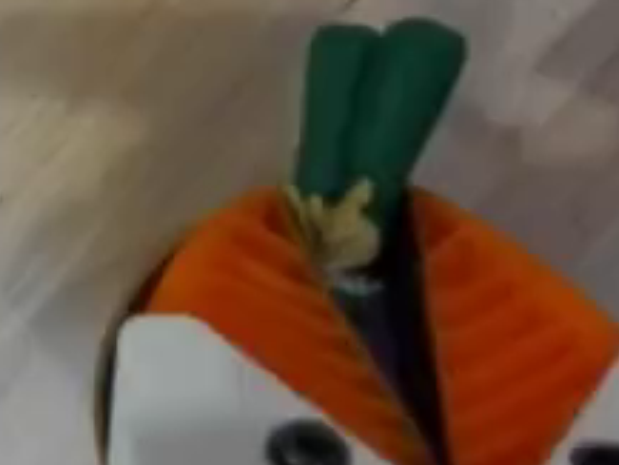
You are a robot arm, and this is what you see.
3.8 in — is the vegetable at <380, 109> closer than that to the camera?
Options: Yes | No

No

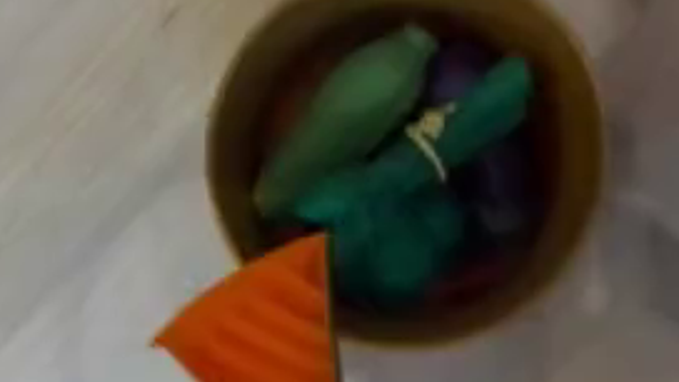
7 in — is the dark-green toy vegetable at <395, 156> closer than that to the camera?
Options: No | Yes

No

